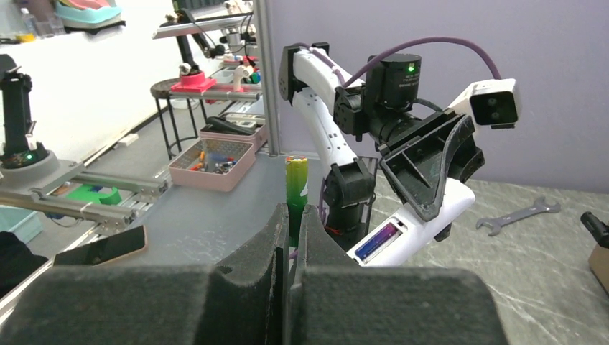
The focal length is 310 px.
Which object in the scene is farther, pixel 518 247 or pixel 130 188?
pixel 130 188

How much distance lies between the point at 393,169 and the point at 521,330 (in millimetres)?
364

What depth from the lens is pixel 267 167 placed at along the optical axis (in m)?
0.869

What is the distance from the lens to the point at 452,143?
30.2 cm

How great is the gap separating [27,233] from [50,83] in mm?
1108

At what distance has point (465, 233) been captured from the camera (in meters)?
0.638

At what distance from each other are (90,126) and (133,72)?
28.60 inches

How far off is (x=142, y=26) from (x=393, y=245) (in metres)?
3.557

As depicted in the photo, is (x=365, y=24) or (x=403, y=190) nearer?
(x=403, y=190)

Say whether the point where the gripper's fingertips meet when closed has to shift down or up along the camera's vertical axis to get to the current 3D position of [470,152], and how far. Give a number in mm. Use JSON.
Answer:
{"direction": "up", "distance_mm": 39}

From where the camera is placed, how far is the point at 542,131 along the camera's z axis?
0.736 m

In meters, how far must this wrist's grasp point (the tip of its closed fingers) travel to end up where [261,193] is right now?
0.630

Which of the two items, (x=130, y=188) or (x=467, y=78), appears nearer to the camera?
(x=467, y=78)

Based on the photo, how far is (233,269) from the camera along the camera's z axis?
0.073m

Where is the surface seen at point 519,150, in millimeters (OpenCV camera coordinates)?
(524, -51, 773)

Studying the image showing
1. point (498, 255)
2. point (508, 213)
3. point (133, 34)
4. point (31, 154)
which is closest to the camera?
point (498, 255)

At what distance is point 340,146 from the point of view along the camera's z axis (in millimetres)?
600

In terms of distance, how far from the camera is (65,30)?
2.383 m

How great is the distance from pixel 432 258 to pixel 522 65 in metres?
0.470

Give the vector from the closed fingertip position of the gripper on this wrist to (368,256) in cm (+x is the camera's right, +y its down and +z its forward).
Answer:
(5.8, 5.9, 13.2)

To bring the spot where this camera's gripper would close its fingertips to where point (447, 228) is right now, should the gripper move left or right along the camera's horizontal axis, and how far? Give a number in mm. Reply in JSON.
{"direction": "right", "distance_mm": 129}

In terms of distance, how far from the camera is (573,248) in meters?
0.595

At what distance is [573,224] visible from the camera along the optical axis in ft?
2.129

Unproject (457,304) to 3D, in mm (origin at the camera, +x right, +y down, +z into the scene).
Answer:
(15, 13, 31)

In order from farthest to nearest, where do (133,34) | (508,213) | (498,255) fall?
(133,34), (508,213), (498,255)

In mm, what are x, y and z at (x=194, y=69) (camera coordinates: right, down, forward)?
(-516, -455, 1390)

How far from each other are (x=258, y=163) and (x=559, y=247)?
0.718 m
